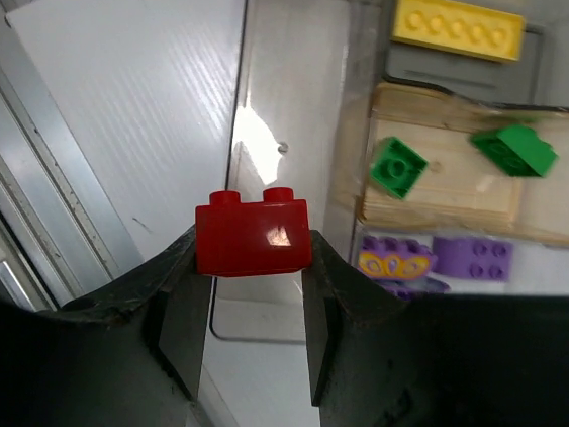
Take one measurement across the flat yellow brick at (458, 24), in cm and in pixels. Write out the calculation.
Actual size ≈ 3.3 cm
Edges: (453, 53), (463, 3)
Size in the image = sqrt((463 - 453)^2 + (53 - 3)^2) = 51 px
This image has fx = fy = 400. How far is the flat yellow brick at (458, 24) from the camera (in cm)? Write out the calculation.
Distance = focal length * actual size / size in the image = 400 * 3.3 / 51 = 25.9 cm
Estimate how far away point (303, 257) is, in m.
0.11
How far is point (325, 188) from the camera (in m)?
0.29
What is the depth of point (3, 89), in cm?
26.4
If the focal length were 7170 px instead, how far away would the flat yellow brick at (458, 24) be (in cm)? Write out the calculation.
Distance = focal length * actual size / size in the image = 7170 * 3.3 / 51 = 463.9 cm
